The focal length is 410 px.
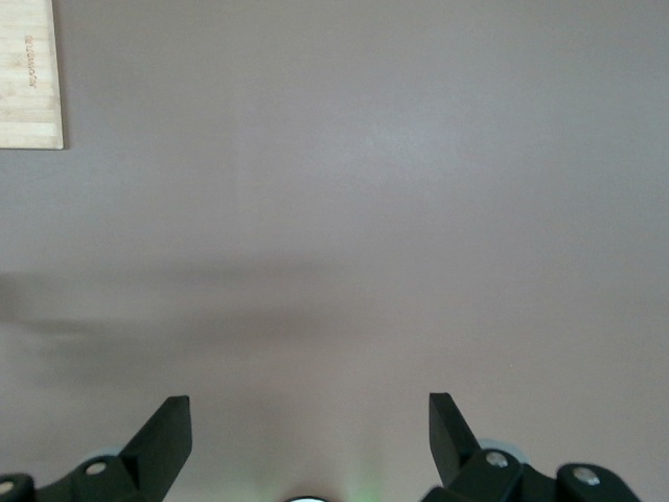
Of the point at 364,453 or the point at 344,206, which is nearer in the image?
the point at 344,206

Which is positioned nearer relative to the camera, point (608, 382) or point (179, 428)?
point (179, 428)

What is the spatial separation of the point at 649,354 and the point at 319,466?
22.48 inches

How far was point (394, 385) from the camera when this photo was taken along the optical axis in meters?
0.66

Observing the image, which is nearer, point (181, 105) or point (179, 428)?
point (179, 428)

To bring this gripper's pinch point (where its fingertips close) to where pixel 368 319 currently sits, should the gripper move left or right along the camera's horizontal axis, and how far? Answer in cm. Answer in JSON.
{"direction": "right", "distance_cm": 6.0}

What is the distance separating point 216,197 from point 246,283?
0.14 m

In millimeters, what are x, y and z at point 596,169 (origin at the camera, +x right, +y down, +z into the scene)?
(391, -125, 604)

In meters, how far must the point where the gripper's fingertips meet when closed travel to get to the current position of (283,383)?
0.52

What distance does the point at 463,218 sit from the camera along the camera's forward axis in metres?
0.62

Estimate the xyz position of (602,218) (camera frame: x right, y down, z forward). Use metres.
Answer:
(0.407, -0.053, 0.615)

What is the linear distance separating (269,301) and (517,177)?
0.43 metres

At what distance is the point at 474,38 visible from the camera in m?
0.58

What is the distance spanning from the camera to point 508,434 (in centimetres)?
66.9

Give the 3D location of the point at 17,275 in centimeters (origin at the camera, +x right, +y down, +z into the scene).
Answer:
(-50.6, 3.6, 63.4)

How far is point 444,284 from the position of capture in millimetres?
632

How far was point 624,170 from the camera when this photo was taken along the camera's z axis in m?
0.60

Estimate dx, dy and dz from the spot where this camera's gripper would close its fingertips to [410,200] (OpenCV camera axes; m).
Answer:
(0.121, -0.139, 0.449)

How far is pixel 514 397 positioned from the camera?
659mm

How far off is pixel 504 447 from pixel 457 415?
0.66 metres

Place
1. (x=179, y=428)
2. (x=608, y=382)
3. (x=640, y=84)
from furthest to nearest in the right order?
1. (x=608, y=382)
2. (x=640, y=84)
3. (x=179, y=428)

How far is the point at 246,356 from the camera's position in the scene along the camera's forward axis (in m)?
0.65

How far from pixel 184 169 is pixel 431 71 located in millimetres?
393

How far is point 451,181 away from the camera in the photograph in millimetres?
608

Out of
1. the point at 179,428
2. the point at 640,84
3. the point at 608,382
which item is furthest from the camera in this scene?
the point at 608,382

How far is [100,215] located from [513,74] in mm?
655

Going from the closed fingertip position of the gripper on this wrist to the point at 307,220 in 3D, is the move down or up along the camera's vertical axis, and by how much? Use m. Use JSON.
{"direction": "up", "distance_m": 0.109}
